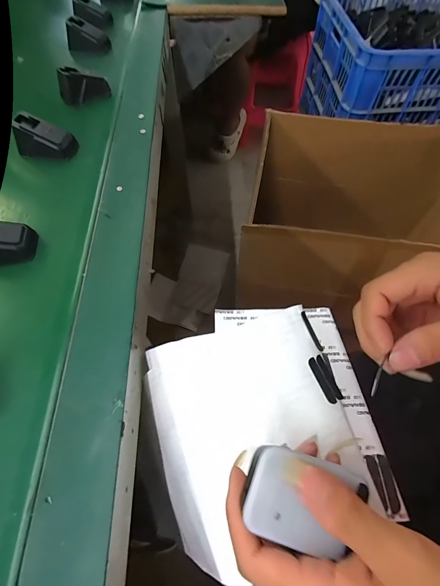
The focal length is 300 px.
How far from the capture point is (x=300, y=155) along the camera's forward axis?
2.432 feet

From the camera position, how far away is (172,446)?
0.848 feet

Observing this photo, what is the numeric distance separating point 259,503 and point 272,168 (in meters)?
0.794

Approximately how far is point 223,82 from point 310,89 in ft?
1.287

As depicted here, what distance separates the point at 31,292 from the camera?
29.4 cm

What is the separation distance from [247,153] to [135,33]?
0.935 meters

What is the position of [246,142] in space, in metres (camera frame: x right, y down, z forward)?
(0.128, -0.730, 1.445)

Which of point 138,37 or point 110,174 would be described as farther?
point 138,37

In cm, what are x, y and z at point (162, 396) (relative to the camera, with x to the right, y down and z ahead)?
(-5.0, 9.1, 26.1)

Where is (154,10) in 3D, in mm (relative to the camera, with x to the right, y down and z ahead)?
(-136, -586, 619)

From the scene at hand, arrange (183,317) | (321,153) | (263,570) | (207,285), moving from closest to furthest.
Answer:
(263,570) → (321,153) → (183,317) → (207,285)

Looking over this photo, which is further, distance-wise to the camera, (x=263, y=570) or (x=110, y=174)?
(x=110, y=174)

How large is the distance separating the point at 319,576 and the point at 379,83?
78.2cm

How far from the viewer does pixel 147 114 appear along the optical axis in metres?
0.424

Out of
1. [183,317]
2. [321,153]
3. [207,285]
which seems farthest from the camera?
[207,285]

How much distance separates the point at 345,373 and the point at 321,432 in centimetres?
6.0

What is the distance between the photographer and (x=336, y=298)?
650 millimetres

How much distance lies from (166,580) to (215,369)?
52.9 cm

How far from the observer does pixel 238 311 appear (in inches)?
11.04

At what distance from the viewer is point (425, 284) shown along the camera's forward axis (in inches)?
7.56

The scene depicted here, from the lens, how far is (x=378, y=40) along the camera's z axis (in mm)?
702

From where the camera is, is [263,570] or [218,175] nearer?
[263,570]

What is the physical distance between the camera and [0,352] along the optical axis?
0.260m
